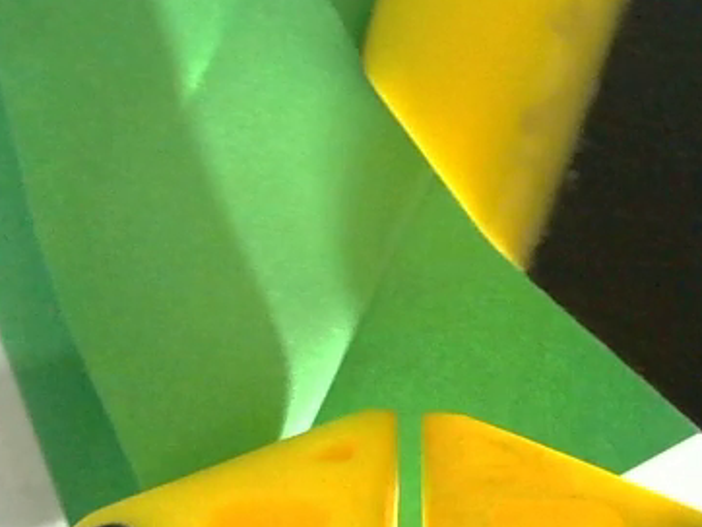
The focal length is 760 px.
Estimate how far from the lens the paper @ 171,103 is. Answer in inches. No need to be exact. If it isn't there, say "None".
~3 inches
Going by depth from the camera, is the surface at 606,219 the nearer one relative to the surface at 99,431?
yes
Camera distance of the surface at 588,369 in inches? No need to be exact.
~4 inches
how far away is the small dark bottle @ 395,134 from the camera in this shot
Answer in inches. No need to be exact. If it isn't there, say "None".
None
